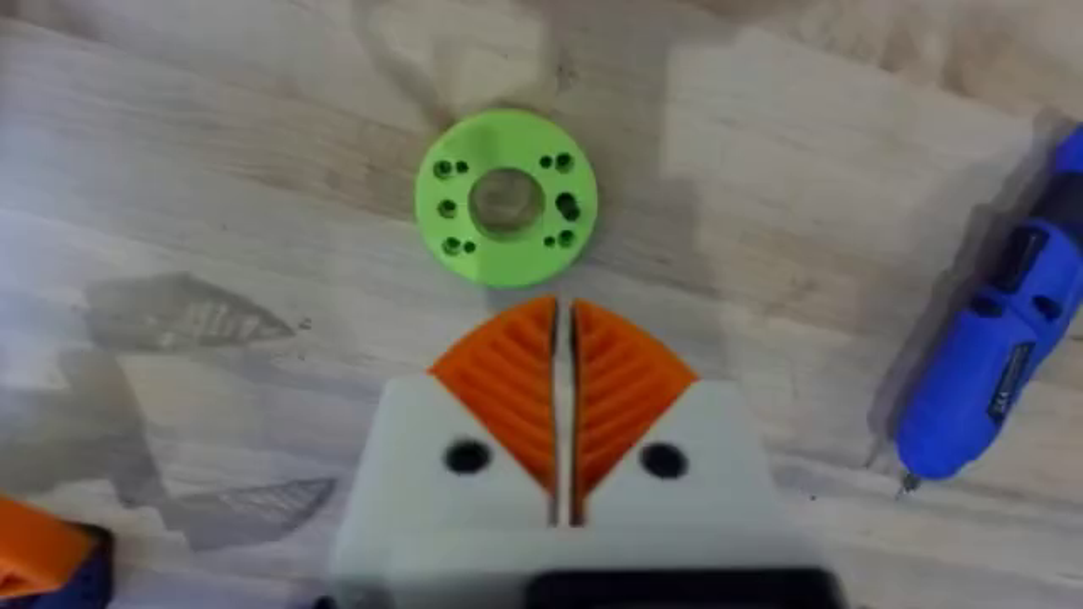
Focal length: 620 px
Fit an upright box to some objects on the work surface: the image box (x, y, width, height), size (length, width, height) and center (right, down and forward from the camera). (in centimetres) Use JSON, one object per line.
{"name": "green plastic ring", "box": [415, 110, 182, 178], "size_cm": [8.6, 8.4, 2.1], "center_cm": [-1.7, -5.3, 30.7]}

